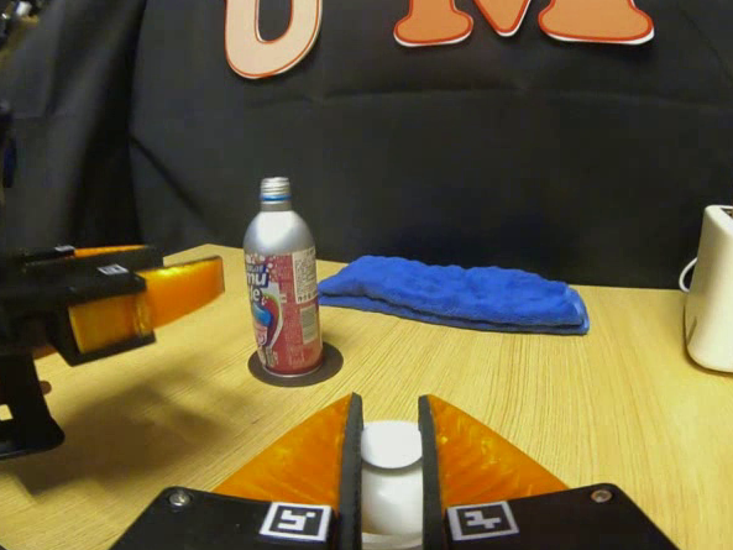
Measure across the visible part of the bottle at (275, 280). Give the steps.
Actual size ≈ 5.7 cm
Endpoints: (247, 283), (316, 277)
Apparent size = √((316 − 247)² + (283 − 277)²) = 69 px
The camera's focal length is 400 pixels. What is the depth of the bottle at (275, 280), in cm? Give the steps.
Distance = focal length × actual size / apparent size = 400 × 5.7 / 69 = 33.0 cm
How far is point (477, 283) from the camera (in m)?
0.53
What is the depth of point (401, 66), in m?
0.54
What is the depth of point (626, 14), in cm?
36.4
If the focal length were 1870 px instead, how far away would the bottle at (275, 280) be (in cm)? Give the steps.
Distance = focal length × actual size / apparent size = 1870 × 5.7 / 69 = 154.5 cm
